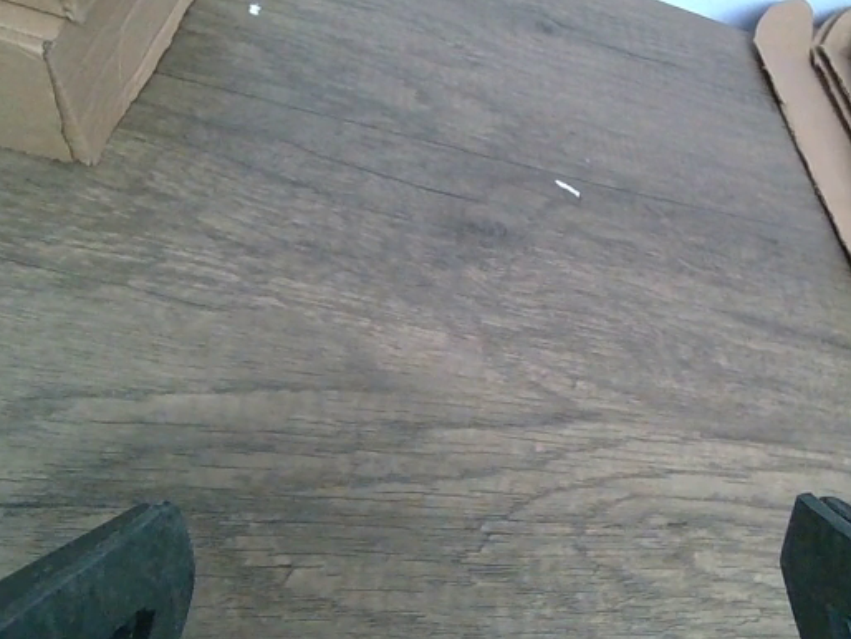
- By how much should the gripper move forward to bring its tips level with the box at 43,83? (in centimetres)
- It's 14.9cm.
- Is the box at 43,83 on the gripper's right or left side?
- My answer: left.
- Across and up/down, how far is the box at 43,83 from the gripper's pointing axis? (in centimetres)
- It's 14.5cm to the left and 4.9cm up in the gripper's frame.
